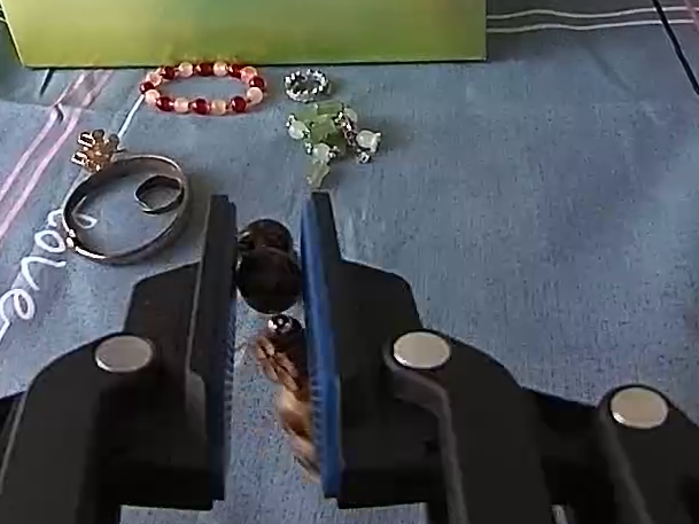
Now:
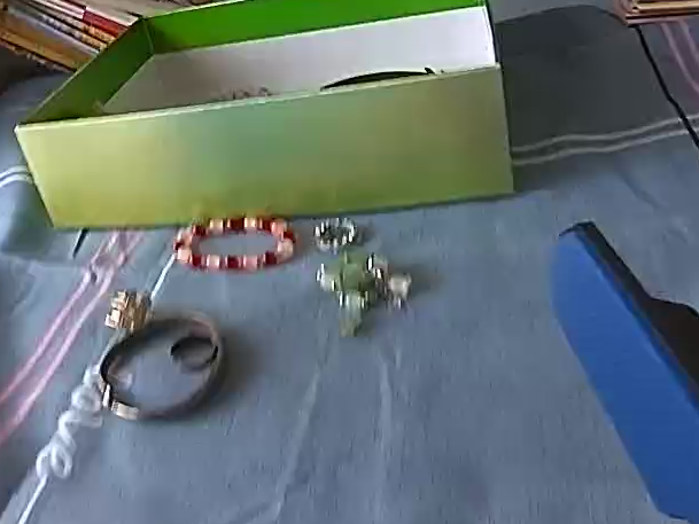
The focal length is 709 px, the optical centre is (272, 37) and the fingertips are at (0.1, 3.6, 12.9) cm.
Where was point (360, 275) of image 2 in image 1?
[330, 127]
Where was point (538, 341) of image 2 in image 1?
[505, 207]
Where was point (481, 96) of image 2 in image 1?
out of view
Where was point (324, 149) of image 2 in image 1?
out of view
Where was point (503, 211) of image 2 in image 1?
[474, 76]
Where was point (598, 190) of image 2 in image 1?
[570, 67]
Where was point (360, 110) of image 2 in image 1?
out of view
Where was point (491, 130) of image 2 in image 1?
out of view
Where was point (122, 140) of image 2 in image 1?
out of view
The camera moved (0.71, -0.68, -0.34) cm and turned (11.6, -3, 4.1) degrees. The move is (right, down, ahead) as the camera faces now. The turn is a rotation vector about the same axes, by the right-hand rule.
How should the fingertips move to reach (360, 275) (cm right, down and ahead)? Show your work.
Same point in image 1: (330, 127)
Lens distortion: too large to triangulate
Depth by eye: about 30.0 cm
Right of the camera: about 3.9 cm
Down from the camera: about 10.6 cm
Offset = (right, down, depth) - fingertips = (3.9, 10.6, 30.0) - (0.1, 3.6, 12.9) = (3.8, 7.0, 17.1) cm
Would the fingertips close on that exact spot? no
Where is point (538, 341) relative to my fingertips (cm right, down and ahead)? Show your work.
Same point in image 1: (505, 207)
Lens distortion: too large to triangulate
Depth by eye: about 24.3 cm
Right of the camera: about 10.3 cm
Down from the camera: about 11.8 cm
Offset = (right, down, depth) - fingertips = (10.3, 11.8, 24.3) - (0.1, 3.6, 12.9) = (10.2, 8.2, 11.4) cm
Would the fingertips close on that exact spot? no
